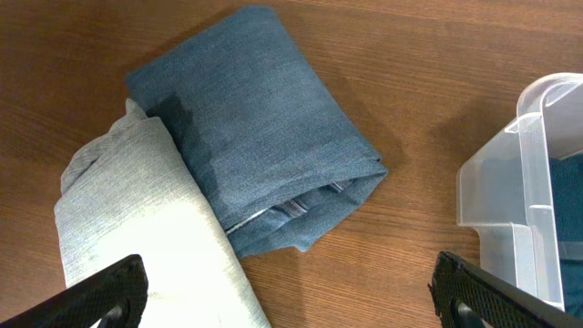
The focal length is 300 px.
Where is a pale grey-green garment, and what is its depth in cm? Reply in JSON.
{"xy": [132, 209], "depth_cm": 25.0}
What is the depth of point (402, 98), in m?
0.34
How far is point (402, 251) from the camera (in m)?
0.29
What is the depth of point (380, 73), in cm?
34.8
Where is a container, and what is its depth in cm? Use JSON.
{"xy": [541, 142], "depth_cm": 17.6}
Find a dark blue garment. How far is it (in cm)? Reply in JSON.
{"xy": [284, 165], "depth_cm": 26.4}
